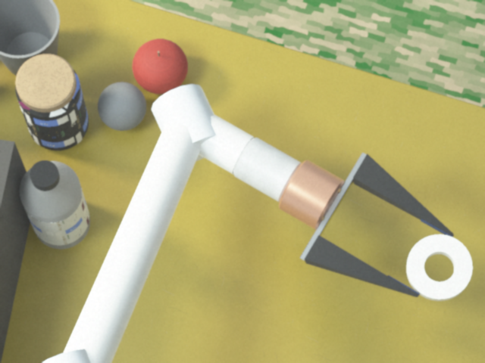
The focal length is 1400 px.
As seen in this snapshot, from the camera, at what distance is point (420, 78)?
261.8cm

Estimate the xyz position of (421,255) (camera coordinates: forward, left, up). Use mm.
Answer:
(1454, -186, -77)

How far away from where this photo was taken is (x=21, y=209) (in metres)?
1.55

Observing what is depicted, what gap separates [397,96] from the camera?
1669 mm

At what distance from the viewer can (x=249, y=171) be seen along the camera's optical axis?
1.48m

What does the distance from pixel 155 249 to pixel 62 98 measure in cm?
23.2

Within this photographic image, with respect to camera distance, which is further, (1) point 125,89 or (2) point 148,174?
(1) point 125,89

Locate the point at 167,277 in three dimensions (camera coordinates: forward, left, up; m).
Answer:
(1.591, 0.085, -0.109)

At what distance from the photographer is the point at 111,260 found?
1.37m

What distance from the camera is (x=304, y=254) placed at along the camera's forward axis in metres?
1.47

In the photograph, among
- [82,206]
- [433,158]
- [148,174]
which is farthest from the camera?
[433,158]

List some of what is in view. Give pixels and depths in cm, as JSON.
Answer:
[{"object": "ball", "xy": [122, 106], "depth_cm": 160.3}]

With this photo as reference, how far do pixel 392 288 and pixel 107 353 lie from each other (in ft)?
1.05

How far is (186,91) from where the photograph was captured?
1.50 meters

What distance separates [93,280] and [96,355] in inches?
11.66

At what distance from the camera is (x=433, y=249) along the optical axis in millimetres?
1454

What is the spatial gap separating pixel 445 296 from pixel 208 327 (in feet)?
0.93

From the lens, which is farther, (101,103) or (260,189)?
(101,103)
